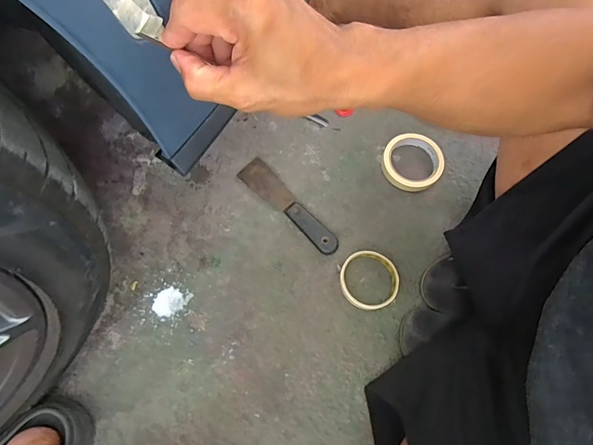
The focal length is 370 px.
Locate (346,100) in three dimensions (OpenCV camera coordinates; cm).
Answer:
(3.5, -8.5, 25.6)

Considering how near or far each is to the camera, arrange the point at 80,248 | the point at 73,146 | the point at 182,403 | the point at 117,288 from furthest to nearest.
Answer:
the point at 73,146 > the point at 117,288 > the point at 182,403 > the point at 80,248

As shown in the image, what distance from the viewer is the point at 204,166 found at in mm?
615

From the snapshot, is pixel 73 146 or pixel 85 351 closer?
pixel 85 351

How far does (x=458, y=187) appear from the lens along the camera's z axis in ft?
1.980

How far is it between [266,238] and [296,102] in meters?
0.341

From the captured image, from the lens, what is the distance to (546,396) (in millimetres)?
281

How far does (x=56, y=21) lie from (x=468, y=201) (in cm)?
57.3

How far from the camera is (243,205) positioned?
0.586 m

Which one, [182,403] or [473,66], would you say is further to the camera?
[182,403]

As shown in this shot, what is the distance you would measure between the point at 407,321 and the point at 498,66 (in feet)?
1.169

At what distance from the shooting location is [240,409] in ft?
1.614

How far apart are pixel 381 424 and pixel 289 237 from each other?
11.15 inches

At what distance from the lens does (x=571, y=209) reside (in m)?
0.405

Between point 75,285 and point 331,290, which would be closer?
point 75,285

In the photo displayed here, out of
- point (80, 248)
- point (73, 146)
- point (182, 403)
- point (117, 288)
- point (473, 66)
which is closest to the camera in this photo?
point (473, 66)

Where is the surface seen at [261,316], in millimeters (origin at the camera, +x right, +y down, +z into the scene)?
(-50, 136, 531)

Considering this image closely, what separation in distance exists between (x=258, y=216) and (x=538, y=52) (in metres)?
0.411

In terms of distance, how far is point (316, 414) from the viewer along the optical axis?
0.491 m

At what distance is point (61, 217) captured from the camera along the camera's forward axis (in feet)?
0.891

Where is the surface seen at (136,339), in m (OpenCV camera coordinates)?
(-0.224, 0.165, 0.516)

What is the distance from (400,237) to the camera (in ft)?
1.872

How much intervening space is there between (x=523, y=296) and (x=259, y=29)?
0.393 meters
